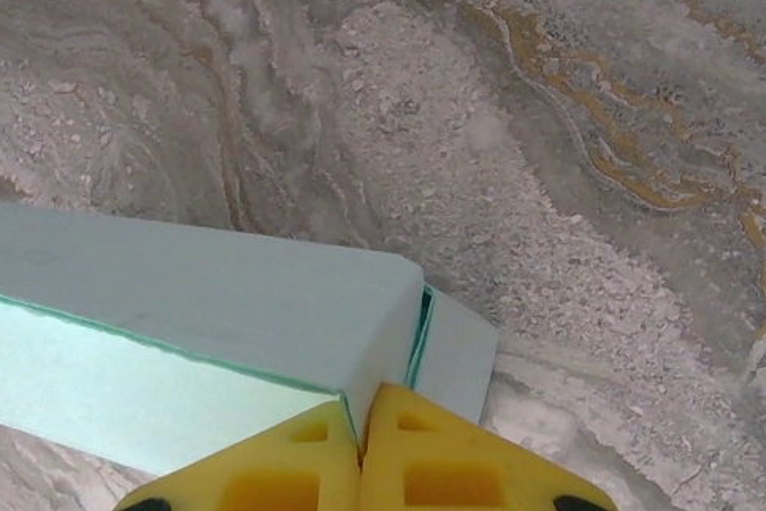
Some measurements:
Relative to my gripper, is the paper box near 162,275 on the left or the right? Answer: The answer is left.
Along the gripper frame's vertical axis, how far is the paper box near 162,275 from where the gripper points? (in inches) Answer: Move 0.6 in up.
Along the approach direction, how far must the gripper still advance to reach the paper box near 162,275? (in inches) Answer: 0.8 in along the approach axis.
